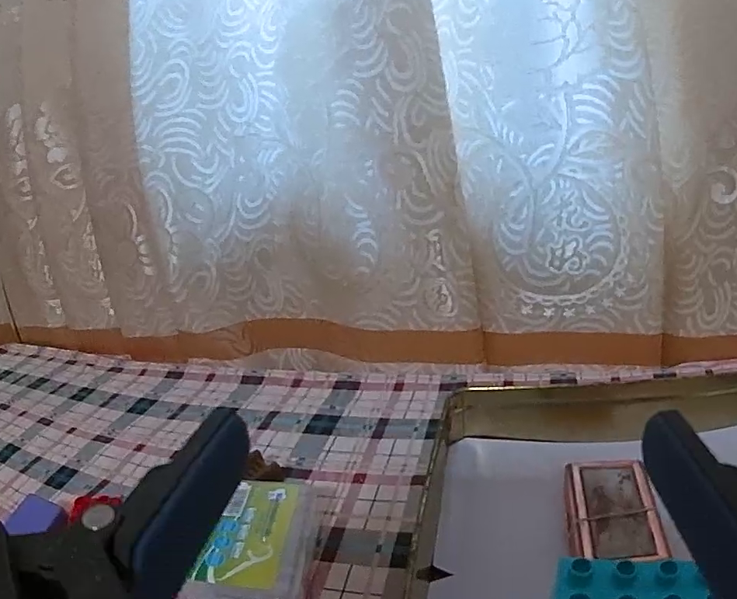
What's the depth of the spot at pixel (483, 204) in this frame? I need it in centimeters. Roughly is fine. 33 cm
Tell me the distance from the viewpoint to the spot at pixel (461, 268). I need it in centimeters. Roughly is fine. 35 cm
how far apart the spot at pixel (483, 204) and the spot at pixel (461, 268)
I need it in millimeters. 50 mm
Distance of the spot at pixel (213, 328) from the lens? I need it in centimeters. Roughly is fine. 43 cm
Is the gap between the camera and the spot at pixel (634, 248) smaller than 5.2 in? No
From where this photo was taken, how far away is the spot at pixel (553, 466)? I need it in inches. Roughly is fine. 9 in
